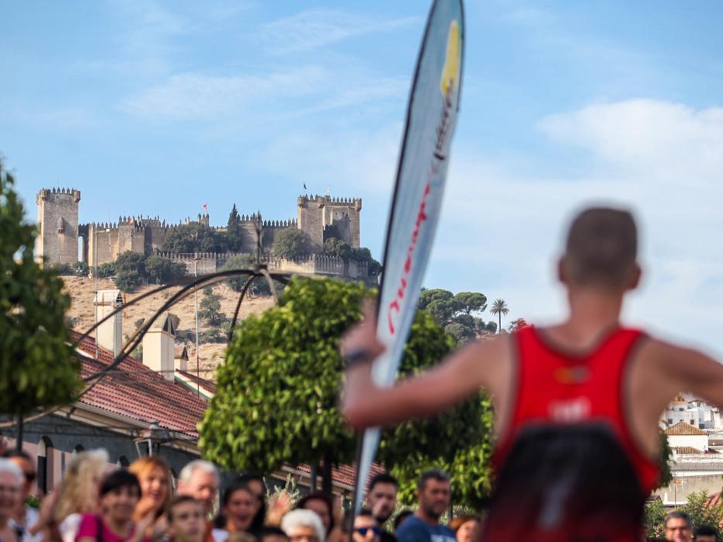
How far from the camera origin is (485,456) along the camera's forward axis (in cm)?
1970

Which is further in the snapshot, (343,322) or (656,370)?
(343,322)

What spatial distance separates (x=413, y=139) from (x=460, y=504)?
13.0m

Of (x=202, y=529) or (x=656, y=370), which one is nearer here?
(x=656, y=370)

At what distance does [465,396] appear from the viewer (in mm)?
3563

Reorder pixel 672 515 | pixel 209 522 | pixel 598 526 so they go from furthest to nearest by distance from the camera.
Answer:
pixel 672 515 > pixel 209 522 > pixel 598 526

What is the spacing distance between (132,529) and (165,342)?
1529 inches

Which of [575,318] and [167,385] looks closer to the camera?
[575,318]

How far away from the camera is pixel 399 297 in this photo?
795 cm

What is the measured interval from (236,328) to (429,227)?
9.29 metres

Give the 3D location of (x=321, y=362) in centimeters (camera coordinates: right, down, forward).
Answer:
(-37, 85, 1499)

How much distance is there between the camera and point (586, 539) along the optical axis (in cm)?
331

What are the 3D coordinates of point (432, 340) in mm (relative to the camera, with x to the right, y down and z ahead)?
(693, 675, 15625)

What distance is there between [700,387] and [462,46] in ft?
16.8

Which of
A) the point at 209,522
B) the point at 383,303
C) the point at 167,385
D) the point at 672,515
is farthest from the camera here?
the point at 167,385

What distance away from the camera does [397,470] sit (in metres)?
19.0

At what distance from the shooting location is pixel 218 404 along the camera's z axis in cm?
1532

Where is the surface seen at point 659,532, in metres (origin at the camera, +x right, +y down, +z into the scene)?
(11.14, 9.76, 60.00)

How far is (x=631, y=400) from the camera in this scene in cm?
336

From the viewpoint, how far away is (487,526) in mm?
3446

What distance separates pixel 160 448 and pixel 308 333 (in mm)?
20079

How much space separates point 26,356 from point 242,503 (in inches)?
84.3

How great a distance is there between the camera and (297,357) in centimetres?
1506
